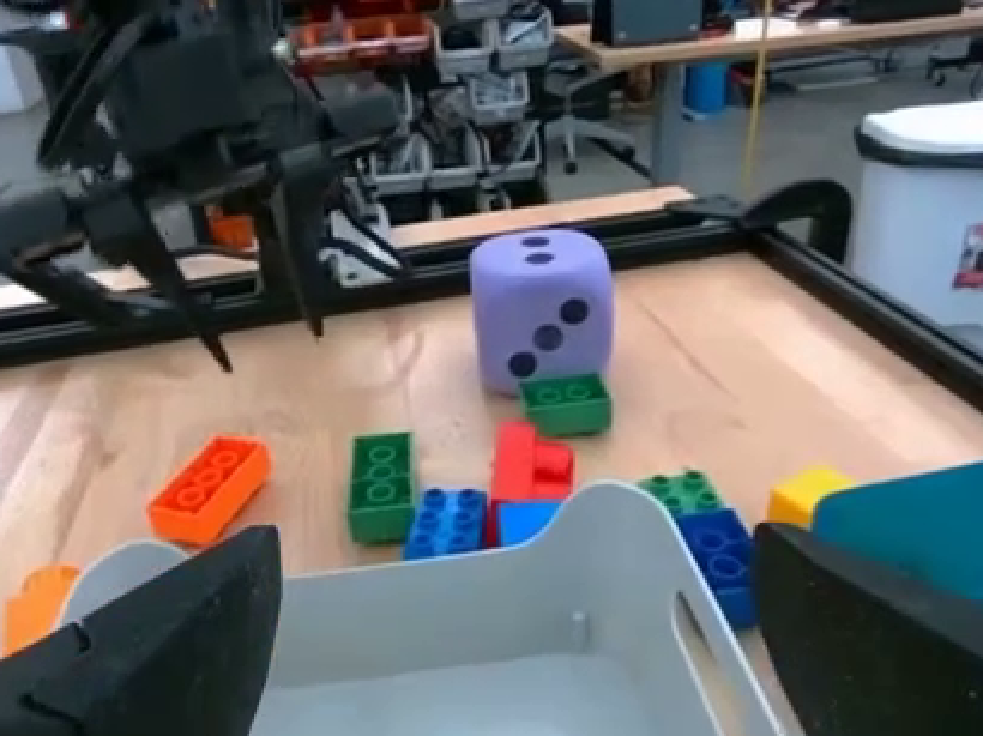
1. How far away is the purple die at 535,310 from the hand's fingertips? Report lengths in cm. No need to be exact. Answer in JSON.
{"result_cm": 34}
